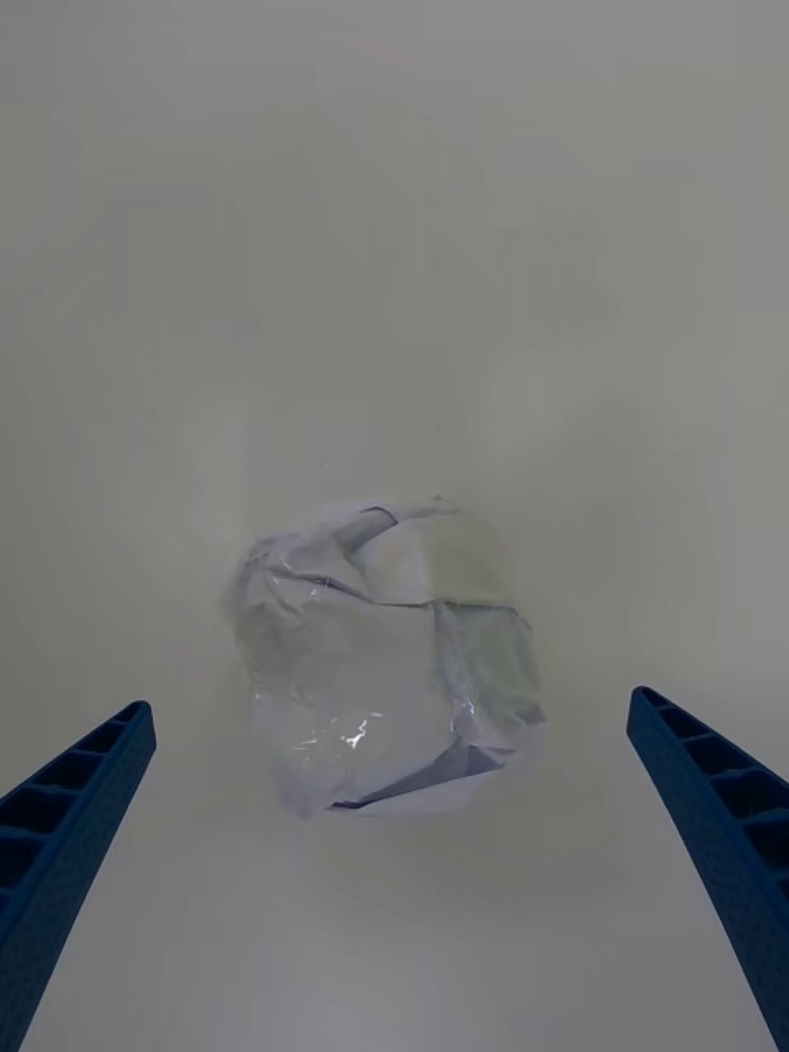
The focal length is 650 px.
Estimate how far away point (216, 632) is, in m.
0.19
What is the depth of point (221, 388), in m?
0.19
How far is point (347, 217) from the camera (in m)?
0.20
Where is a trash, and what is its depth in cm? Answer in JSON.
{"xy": [362, 659], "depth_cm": 12.6}
